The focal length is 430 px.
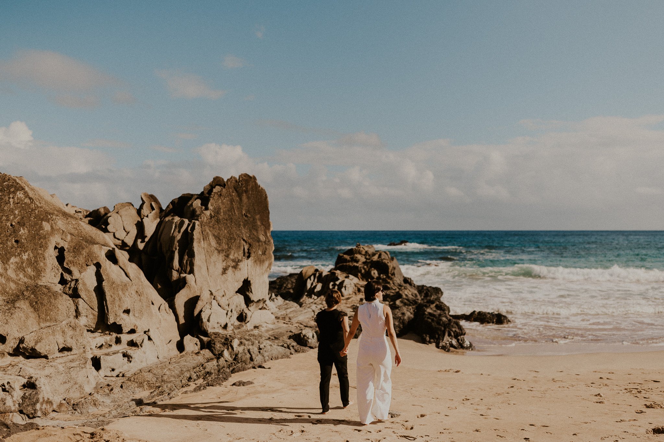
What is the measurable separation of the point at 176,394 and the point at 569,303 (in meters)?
15.7

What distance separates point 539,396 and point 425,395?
70.4 inches

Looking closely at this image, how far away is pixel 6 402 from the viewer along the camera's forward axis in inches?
202

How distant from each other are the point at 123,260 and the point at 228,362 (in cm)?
259

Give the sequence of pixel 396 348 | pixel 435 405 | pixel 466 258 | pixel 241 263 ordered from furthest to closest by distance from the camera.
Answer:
1. pixel 466 258
2. pixel 241 263
3. pixel 435 405
4. pixel 396 348

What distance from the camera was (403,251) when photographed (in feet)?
162

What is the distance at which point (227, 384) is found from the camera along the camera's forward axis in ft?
22.9

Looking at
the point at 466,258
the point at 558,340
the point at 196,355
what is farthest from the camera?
the point at 466,258

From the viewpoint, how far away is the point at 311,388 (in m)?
7.03

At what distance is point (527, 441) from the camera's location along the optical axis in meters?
4.83

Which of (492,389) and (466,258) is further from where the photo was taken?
(466,258)

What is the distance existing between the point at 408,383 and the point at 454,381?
0.89 m

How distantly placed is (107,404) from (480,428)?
4937 millimetres

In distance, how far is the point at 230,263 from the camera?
930cm

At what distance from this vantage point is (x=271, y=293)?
11594mm

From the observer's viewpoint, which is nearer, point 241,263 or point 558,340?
point 241,263

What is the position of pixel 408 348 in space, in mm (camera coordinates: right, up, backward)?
(1861, -3106, -10469)

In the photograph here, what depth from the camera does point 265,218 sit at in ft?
34.9

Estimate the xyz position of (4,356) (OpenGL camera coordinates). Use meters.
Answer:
(-4.42, -1.83, -5.79)

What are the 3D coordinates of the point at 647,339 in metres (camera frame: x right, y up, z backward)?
(8.58, -3.21, -11.66)

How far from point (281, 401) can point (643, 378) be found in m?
6.49

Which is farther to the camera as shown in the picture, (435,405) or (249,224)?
(249,224)

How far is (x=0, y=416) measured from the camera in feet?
16.4
